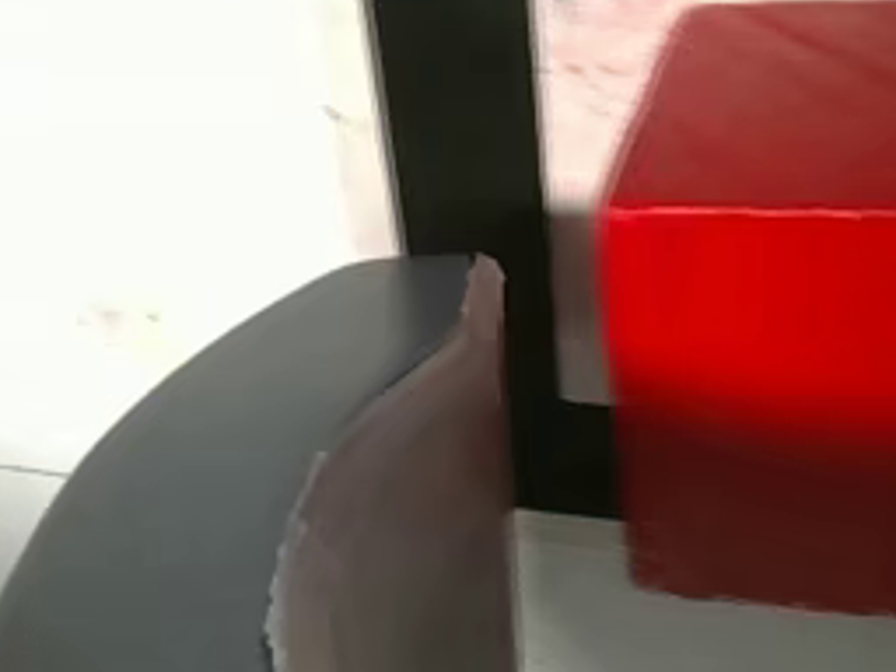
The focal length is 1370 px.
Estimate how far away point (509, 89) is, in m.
0.142
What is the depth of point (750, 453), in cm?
11.2
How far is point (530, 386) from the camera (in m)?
0.165
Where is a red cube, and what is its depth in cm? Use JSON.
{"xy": [890, 218], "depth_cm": 9.7}
